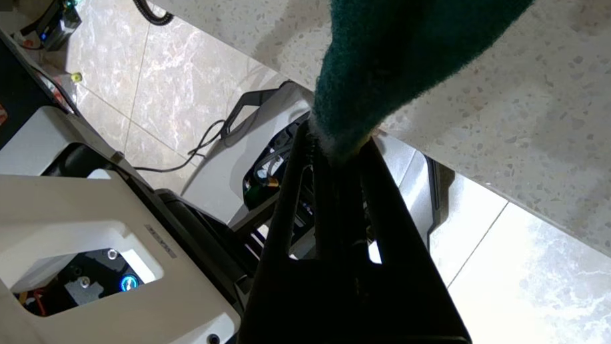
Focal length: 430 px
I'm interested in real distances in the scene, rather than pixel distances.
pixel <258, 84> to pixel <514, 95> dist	43.3 in
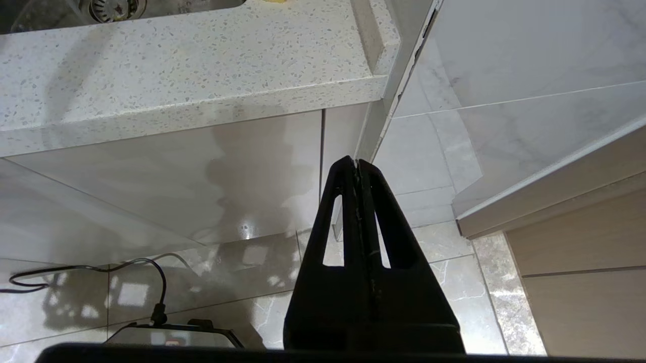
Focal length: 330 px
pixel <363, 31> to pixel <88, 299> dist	45.3 in
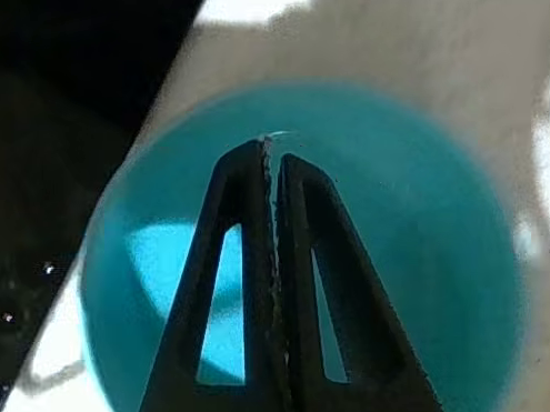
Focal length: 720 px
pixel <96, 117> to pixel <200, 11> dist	1.9 in
